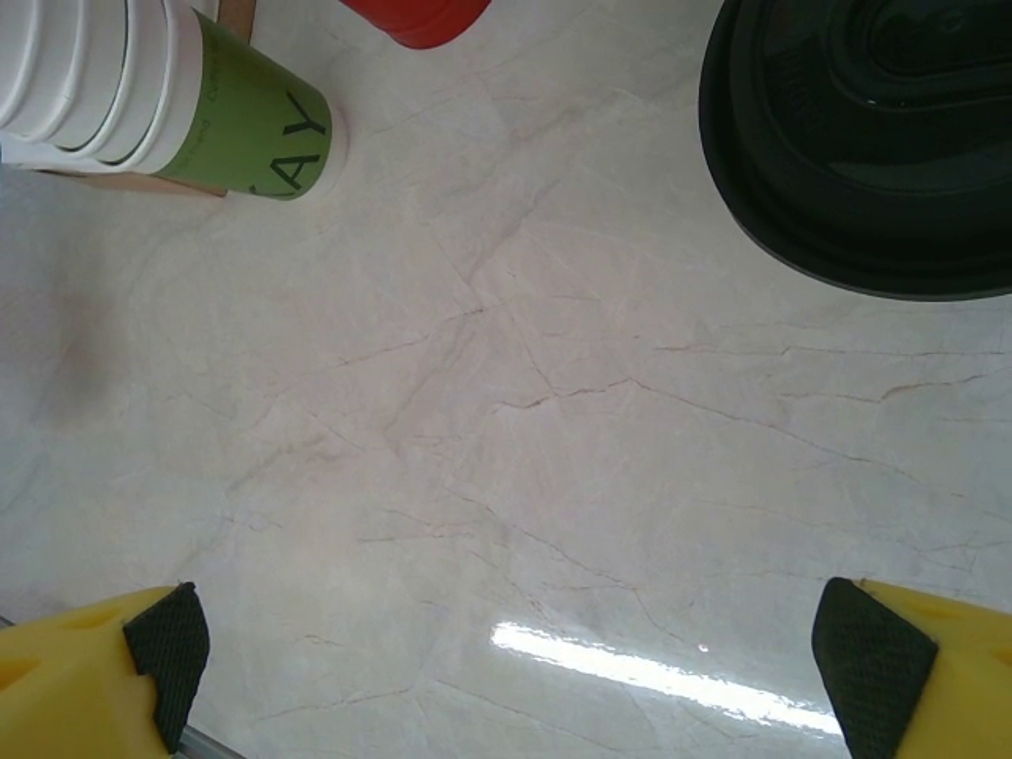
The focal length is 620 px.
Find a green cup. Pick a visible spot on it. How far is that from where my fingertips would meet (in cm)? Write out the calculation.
Where the fingertips would meet: pixel (508, 615), depth ≈ 9.3 cm
Green cup: pixel (261, 133), depth ≈ 30.6 cm
Forward = object depth - fingertip depth = 30.6 - 9.3 = 21.3 cm
Right of the fingertips ≈ -11.9 cm
Down from the fingertips ≈ -15.8 cm
Straight-line distance = √(forward² + right² + down²) = √(21.3² + (-11.9)² + (-15.8)²) = 29.1 cm
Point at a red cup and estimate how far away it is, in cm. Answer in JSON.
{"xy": [419, 24], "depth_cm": 30.2}
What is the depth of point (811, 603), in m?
0.218
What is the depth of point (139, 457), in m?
0.478
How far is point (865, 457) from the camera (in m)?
0.210
